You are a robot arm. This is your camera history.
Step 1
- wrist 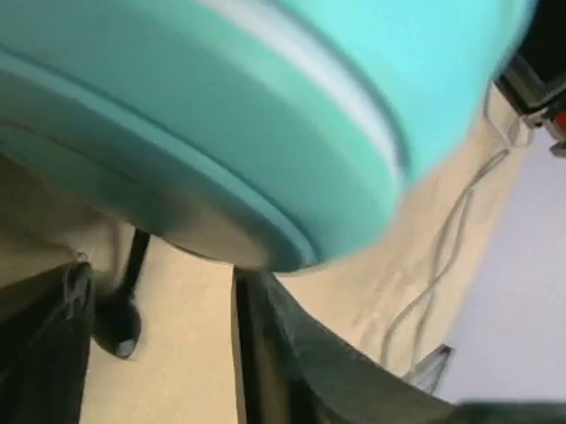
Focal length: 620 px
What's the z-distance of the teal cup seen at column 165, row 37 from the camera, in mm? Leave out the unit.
54
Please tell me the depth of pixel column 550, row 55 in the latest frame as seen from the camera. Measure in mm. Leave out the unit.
171
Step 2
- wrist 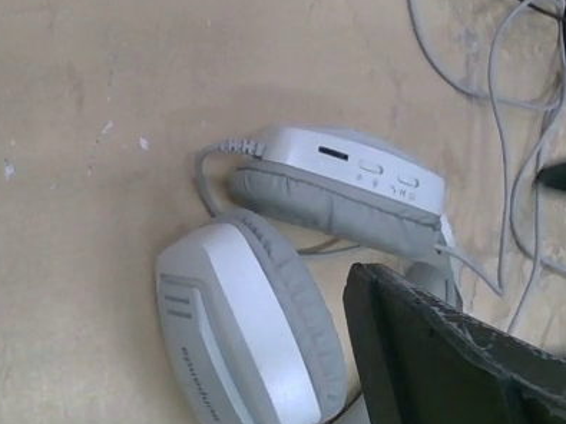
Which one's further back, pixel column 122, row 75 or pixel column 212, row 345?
pixel column 122, row 75
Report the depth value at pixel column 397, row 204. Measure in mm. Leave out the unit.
298
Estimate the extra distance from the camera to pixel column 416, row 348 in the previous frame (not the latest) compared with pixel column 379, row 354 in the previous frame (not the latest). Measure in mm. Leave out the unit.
117
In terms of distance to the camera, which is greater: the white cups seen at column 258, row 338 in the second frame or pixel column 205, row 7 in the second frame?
pixel column 205, row 7 in the second frame
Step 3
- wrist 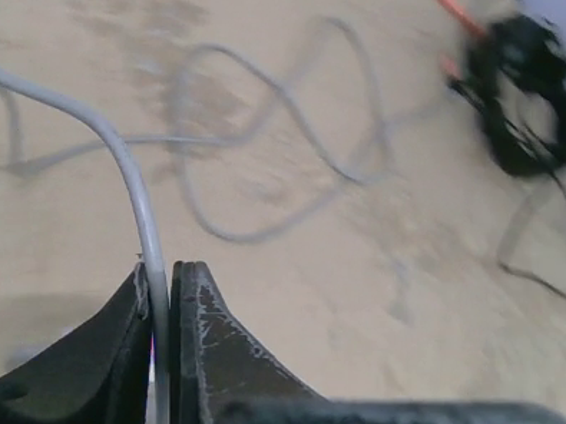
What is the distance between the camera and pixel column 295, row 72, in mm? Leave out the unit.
567
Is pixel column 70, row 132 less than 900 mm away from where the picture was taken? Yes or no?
Yes.
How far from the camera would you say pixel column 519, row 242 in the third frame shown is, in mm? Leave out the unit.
693
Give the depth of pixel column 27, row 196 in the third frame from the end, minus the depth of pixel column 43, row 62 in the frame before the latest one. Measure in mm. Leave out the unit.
-163
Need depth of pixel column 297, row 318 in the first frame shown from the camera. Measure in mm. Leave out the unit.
115
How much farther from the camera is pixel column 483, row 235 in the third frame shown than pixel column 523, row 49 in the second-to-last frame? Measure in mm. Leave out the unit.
145
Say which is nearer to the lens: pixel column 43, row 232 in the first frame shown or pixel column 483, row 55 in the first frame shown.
pixel column 483, row 55 in the first frame shown
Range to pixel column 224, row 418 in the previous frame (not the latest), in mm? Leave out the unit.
279
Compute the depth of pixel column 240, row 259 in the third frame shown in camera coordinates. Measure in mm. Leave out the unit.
476
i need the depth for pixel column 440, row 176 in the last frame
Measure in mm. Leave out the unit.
647
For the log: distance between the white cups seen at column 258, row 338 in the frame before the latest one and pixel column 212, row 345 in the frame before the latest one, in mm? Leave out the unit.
22
